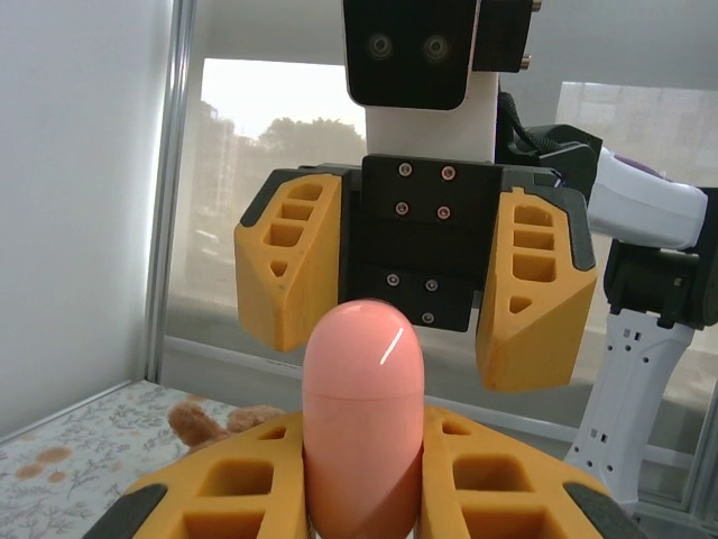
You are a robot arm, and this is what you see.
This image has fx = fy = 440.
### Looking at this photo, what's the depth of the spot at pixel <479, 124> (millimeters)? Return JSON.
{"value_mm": 157}

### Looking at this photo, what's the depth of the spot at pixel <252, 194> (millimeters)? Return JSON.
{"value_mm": 894}

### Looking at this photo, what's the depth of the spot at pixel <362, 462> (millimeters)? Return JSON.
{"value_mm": 69}

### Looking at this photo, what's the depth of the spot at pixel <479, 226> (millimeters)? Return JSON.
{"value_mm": 164}

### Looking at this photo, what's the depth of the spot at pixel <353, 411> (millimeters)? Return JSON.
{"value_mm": 69}

